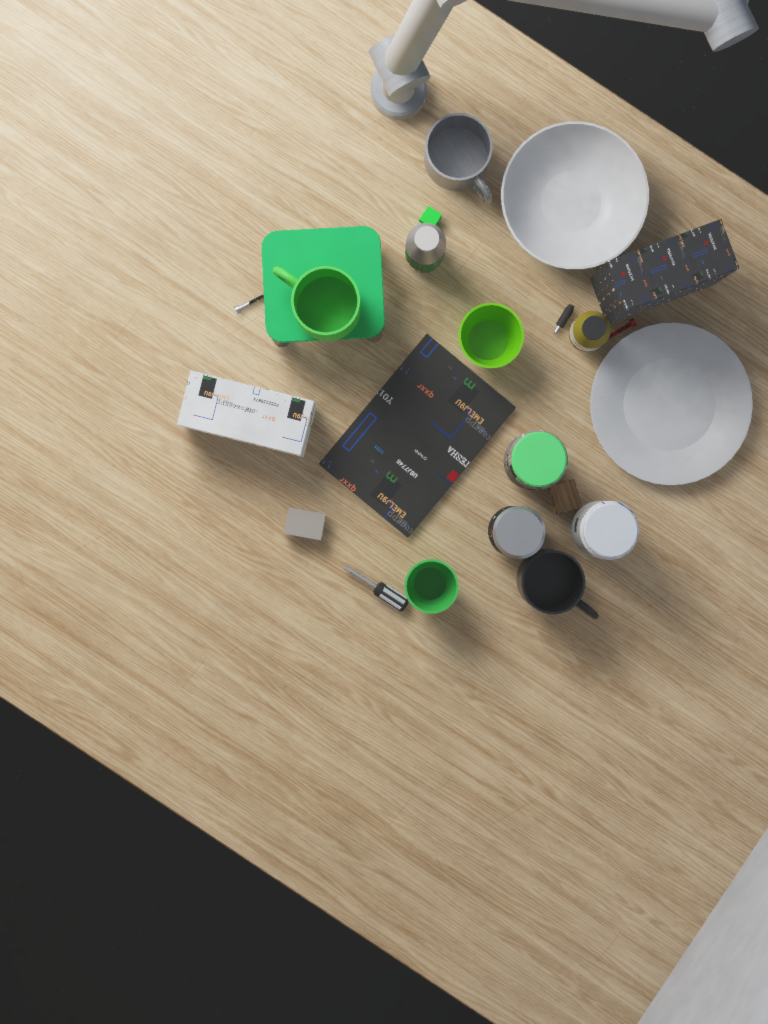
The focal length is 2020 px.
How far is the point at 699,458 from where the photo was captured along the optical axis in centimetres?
262.8

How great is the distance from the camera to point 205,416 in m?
2.54

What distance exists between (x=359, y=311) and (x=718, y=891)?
0.89 metres

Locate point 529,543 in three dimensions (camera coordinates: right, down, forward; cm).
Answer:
(18.1, 3.9, 251.8)

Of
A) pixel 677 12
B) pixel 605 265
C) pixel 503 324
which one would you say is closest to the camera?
pixel 677 12

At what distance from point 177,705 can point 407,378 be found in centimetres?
52.2

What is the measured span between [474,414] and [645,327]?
0.25 m

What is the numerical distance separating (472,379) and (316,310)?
238mm

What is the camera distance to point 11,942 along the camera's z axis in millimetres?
3443

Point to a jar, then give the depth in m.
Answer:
[605,529], 2.497 m

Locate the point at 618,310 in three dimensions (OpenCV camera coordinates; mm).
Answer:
(289, -248, 2491)

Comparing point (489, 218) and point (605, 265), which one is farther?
point (489, 218)

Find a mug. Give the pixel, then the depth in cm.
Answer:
(323,301), 252.6 cm

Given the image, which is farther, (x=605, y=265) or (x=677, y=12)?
(x=605, y=265)

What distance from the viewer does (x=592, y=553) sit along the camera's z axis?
2516 millimetres

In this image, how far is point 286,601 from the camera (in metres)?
2.64

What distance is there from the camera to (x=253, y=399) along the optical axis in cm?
254.3

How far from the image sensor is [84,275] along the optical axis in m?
2.64

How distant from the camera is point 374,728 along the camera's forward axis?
8.666 feet
